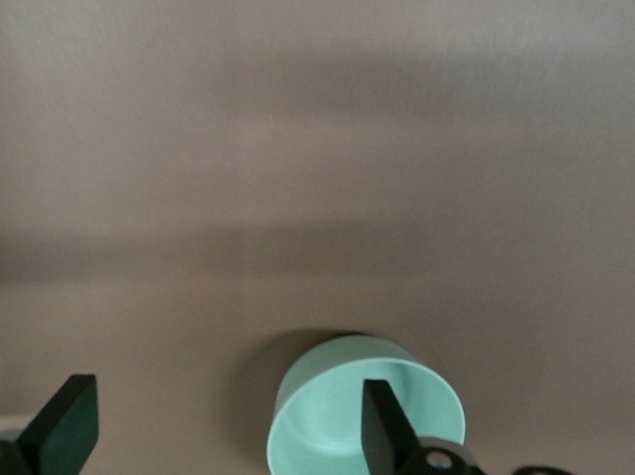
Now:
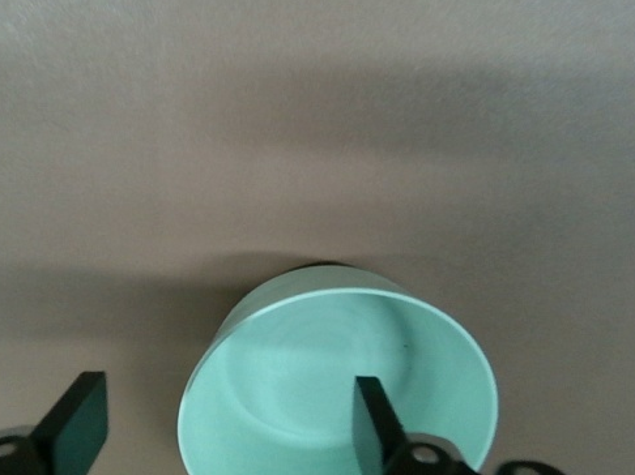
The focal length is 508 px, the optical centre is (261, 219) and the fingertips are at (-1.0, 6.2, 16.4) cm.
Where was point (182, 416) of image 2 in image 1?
[269, 449]
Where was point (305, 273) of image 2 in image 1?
[342, 343]
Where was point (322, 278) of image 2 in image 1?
[353, 347]
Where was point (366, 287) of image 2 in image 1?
[386, 357]
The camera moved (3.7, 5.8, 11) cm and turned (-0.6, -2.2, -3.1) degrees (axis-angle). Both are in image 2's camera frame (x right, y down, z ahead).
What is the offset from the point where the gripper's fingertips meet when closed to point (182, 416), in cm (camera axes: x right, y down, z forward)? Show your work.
In image 1: (269, 449)
Lens distortion: small
With the camera's turn undone = (269, 449) rotated by (0.6, 2.2, 3.1) degrees = (276, 443)
Parallax in x = 276 − 182 = 94 px
Pixels from centre = 276 − 261 = 15 px
Depth = (focal length × move right − pixels from centre × move ahead) ÷ parallax = (508 × 3.7 − 15 × 11) ÷ 94 = (1879.6 − 165) ÷ 94 = 1714.6 ÷ 94 = 18.2 cm
Right of the camera = (x − centre x) × depth ÷ focal length = (182 − 261) × 18.2 ÷ 508 = -2.8 cm
Down from the camera = (y − centre y) × depth ÷ focal length = (416 − 219) × 18.2 ÷ 508 = 7.1 cm
From the fingertips = (right, down, depth) − fingertips = (-2.8, 7.1, 18.2) − (-1.0, 6.2, 16.4) = (-1.8, 0.9, 1.8) cm
Would closing now pinch that exact spot? no
